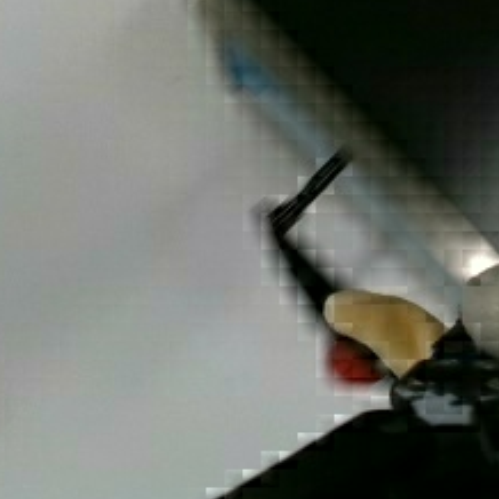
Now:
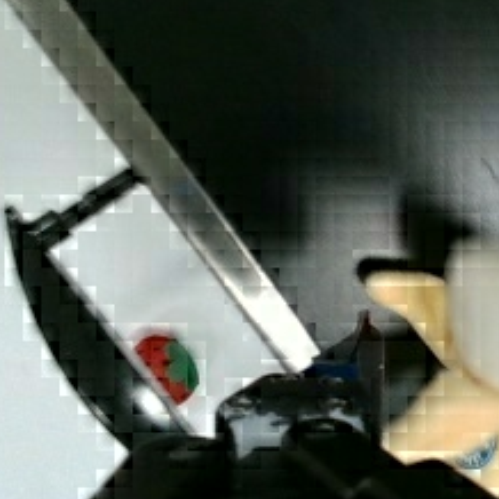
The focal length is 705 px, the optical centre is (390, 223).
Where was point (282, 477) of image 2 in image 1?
on the gripper
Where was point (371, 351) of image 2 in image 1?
on the gripper
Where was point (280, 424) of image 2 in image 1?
on the gripper
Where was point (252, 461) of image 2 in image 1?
on the gripper
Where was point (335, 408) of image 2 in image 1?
on the gripper
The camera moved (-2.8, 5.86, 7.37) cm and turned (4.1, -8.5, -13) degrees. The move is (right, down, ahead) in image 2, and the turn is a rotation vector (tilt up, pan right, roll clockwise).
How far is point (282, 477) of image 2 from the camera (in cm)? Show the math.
In image 1: it moves with the camera, so can't triangulate
Depth: about 10.2 cm
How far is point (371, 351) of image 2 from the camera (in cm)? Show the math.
In image 1: it moves with the camera, so can't triangulate
Depth: about 14.5 cm
